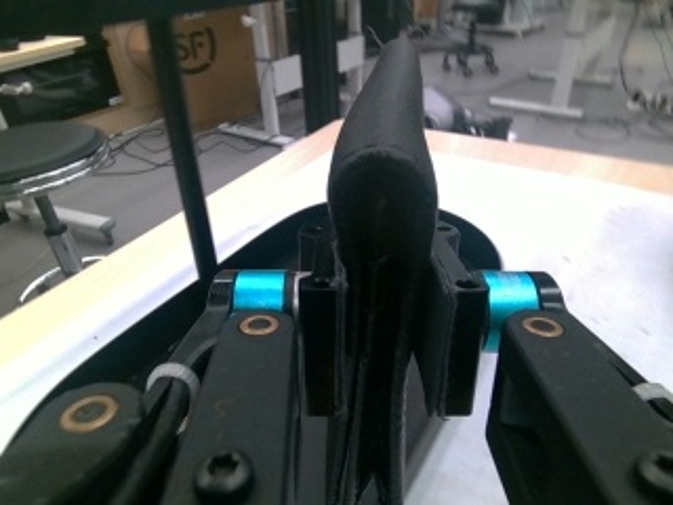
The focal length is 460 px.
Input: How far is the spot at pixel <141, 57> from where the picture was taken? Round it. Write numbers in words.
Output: two hundred forty-one centimetres
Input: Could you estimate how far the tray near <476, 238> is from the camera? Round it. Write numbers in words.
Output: thirty centimetres
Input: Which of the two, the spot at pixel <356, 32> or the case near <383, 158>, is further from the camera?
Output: the spot at pixel <356, 32>
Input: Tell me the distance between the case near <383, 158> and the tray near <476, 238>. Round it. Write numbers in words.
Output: twenty-four centimetres
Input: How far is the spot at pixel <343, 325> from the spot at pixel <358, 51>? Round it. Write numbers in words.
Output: two hundred sixty-eight centimetres
